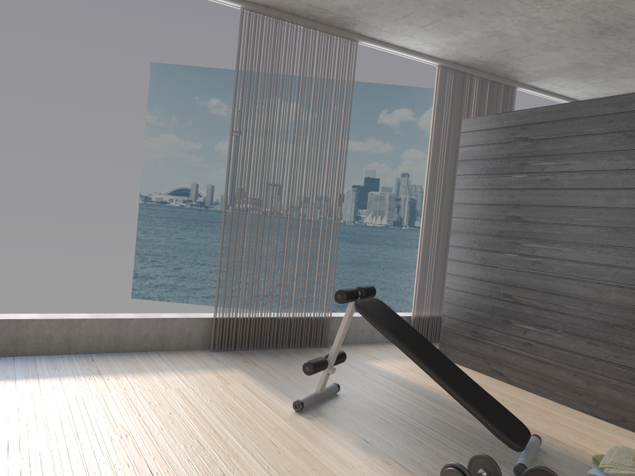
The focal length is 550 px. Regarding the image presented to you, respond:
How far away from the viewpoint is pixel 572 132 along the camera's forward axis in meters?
3.93

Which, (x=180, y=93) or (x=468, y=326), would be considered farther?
(x=180, y=93)

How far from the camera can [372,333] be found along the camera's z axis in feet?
17.2

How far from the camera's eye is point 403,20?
4349mm

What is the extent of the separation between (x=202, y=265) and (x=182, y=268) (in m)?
1.26

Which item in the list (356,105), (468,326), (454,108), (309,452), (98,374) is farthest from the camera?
(356,105)

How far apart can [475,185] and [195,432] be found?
3098mm

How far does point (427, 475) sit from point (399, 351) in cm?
251

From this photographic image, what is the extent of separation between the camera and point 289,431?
292cm

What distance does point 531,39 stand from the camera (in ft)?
14.8

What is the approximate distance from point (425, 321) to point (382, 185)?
95.1 feet

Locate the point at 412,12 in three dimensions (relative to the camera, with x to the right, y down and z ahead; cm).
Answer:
(72, -171, 417)

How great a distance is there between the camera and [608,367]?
11.8 ft

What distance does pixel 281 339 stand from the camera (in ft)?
15.4

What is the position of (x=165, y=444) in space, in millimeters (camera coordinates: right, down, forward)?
(-720, 983, 2613)

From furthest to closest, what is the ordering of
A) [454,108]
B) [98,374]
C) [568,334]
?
[454,108] > [568,334] > [98,374]

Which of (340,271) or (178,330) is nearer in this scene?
(178,330)

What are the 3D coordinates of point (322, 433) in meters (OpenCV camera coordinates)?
(0.03, 1.04, 2.93)

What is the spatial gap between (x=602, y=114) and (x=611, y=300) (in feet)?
4.11

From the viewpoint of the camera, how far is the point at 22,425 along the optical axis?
268 cm

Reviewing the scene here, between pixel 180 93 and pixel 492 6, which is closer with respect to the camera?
pixel 492 6

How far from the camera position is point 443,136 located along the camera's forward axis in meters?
5.40

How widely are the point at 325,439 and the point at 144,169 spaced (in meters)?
33.4
